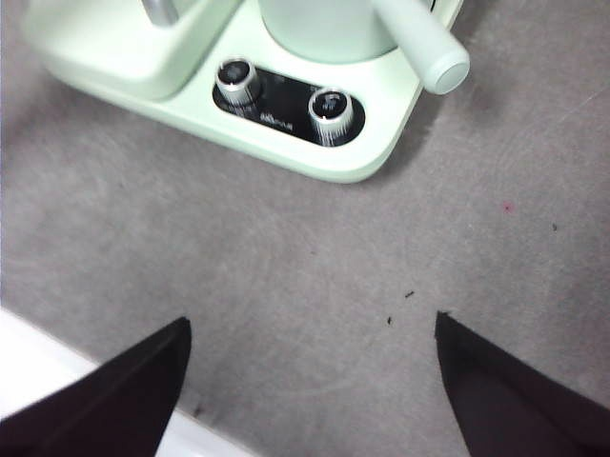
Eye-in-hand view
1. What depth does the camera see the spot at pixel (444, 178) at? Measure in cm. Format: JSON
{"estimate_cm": 36.9}
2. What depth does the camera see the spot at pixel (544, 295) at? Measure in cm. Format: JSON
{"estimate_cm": 32.2}
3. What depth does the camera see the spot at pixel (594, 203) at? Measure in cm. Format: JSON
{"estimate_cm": 34.2}
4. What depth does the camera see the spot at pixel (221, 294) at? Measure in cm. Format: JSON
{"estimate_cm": 35.9}
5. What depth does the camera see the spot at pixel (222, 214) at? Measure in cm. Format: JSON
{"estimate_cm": 38.7}
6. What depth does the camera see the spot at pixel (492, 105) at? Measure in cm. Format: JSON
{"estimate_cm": 38.8}
